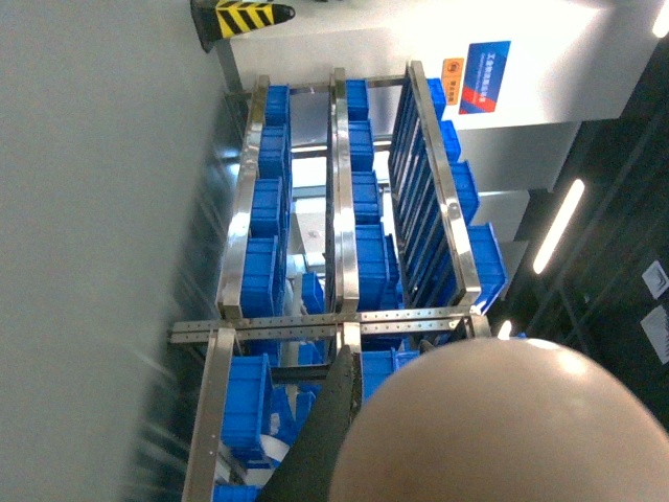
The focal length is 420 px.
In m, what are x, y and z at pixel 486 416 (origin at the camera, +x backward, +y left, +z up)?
(-0.074, -0.025, -0.028)

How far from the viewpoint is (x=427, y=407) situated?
79mm

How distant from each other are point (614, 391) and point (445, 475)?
35 mm

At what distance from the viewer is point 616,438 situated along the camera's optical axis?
0.07 metres

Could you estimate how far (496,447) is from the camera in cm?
7.0

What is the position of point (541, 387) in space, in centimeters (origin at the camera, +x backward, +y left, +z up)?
(-7.7, -3.7, -2.4)

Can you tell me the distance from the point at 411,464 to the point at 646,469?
3.7cm

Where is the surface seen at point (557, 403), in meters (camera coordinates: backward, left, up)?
(-0.074, -0.038, -0.026)

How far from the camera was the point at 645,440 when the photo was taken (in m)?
0.07

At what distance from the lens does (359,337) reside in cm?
179.7

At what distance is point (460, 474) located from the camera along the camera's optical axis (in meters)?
0.07

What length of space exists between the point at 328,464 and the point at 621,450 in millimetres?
51

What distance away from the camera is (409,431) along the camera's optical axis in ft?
0.25

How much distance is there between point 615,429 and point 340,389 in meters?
0.06

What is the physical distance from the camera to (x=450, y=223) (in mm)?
2048

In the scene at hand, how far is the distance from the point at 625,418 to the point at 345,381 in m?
0.06

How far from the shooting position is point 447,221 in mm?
2055
